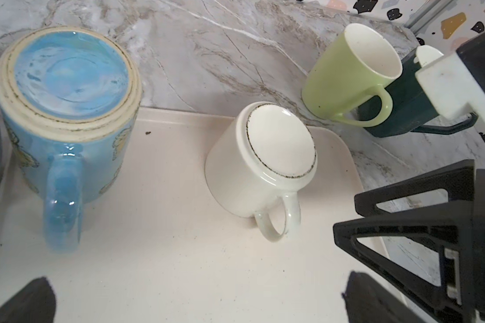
As a diptych made by cutting this image in two, which panel omits the blue butterfly mug, right or left? Answer: right
If an object at the centre and the handle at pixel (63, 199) were listed from left to right, would the handle be listed before or after the centre object? Answer: before
